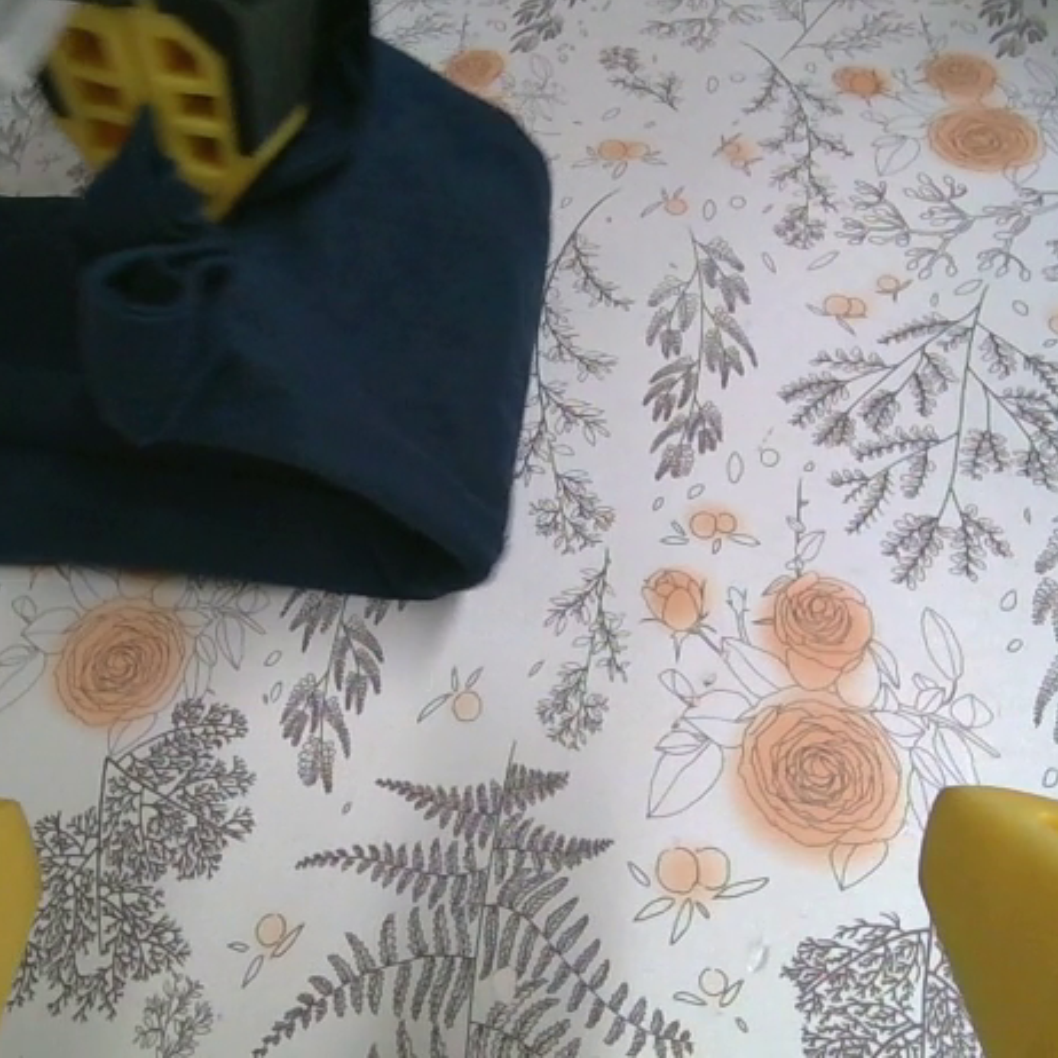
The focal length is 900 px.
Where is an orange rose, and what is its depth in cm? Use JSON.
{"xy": [820, 766], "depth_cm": 22.1}
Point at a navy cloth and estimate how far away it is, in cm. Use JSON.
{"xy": [108, 376], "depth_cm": 19.3}
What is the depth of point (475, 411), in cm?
23.5
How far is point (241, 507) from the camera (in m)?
0.273
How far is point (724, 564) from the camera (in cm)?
25.3
